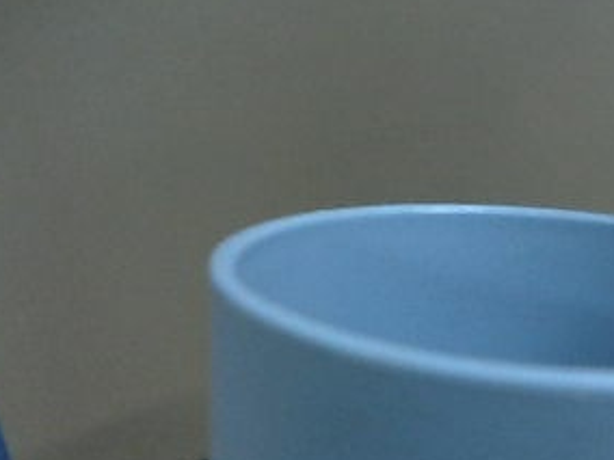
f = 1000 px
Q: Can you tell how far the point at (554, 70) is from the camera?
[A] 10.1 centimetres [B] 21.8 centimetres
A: [B]
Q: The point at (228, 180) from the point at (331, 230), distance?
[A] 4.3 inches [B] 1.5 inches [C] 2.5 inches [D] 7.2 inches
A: [C]
